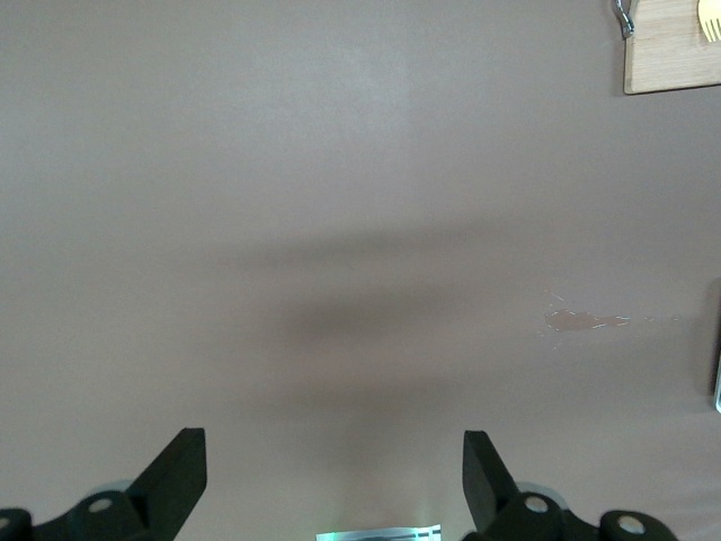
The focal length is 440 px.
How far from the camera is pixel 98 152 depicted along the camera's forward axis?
511 millimetres

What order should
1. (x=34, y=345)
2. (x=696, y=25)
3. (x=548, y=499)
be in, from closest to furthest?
(x=548, y=499) < (x=696, y=25) < (x=34, y=345)

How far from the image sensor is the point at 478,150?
0.517 meters

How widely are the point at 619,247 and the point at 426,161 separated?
0.892 feet

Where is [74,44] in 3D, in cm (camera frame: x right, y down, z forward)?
(-31.9, -25.5, 47.8)

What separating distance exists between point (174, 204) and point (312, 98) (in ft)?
0.690

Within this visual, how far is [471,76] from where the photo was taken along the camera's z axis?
492 millimetres

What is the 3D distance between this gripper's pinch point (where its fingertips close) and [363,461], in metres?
0.522

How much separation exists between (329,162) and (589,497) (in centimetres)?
63.1

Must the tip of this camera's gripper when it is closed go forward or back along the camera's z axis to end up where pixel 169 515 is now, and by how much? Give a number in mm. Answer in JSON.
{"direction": "back", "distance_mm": 39}

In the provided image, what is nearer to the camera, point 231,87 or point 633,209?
point 231,87

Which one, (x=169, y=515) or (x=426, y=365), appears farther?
(x=426, y=365)

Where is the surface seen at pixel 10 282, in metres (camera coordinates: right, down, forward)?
(-0.454, 0.009, 0.556)

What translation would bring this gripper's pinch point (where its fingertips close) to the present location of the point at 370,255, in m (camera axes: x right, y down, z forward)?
(0.018, -0.088, 0.388)

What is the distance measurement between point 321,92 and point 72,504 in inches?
27.36

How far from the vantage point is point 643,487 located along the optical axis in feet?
2.170

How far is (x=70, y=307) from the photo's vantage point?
0.566 meters

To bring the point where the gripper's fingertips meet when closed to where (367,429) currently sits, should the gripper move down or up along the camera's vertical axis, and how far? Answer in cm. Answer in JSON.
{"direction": "down", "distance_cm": 15.9}

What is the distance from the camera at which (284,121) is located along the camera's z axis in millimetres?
504

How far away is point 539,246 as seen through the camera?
21.70 inches

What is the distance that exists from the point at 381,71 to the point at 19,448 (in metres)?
0.717

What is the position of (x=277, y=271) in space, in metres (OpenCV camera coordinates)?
(-0.110, -0.006, 0.556)

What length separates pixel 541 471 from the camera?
2.131ft

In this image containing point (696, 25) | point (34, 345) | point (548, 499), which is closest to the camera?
point (548, 499)

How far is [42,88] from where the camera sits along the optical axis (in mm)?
490

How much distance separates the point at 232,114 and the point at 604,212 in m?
0.465
